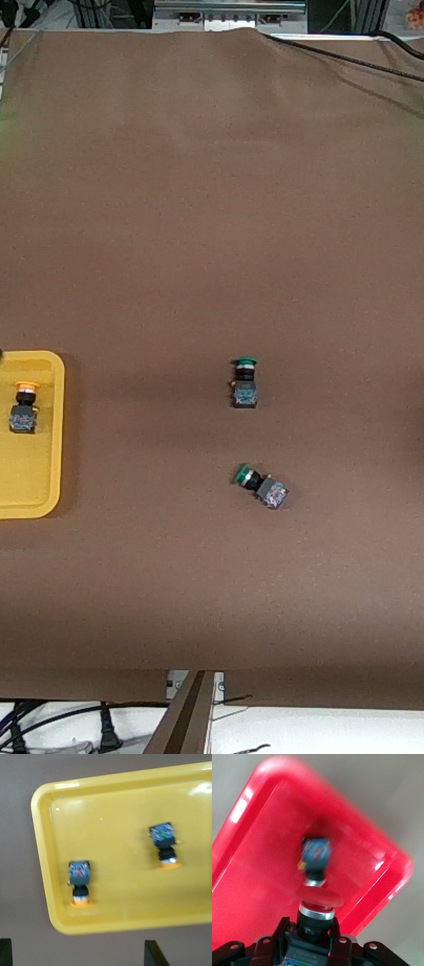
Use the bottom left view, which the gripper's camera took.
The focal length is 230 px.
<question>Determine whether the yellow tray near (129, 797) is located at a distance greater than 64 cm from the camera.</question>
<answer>No</answer>
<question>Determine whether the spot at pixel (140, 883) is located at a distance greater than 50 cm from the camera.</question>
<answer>No</answer>
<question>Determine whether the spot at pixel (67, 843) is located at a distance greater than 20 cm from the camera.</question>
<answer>Yes</answer>
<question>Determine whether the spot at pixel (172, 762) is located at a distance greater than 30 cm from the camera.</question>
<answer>Yes</answer>
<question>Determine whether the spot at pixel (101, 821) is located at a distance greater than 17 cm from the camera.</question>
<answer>Yes</answer>
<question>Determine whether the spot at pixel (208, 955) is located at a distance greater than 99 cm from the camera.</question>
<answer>No</answer>
